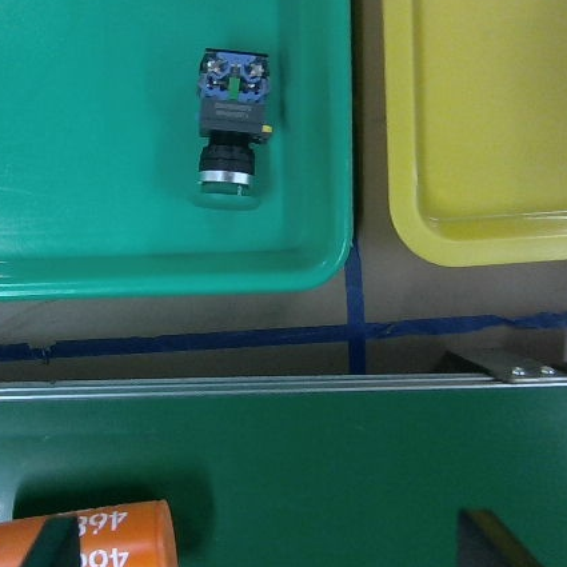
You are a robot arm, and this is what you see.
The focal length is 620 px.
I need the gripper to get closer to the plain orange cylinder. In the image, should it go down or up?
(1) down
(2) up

1

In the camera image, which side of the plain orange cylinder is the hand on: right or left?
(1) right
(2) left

1

